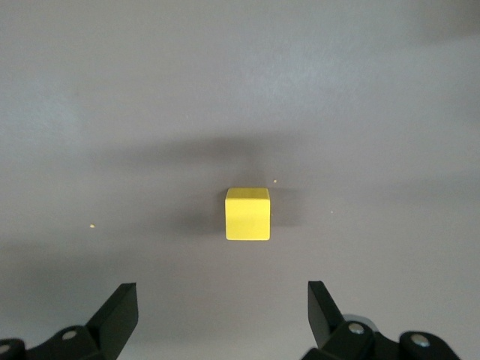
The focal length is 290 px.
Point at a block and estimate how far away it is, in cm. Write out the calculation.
Pixel: (247, 214)
Edge pixels: (247, 187), (247, 240)
Size in pixels = 240 − 187 = 53 px
Physical size ≈ 6.2 cm
Depth = focal length × physical size / size in pixels = 290 × 6.2 / 53 = 33.9 cm
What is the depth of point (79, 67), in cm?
33.3
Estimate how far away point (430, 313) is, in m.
0.387
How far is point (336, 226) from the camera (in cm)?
36.4
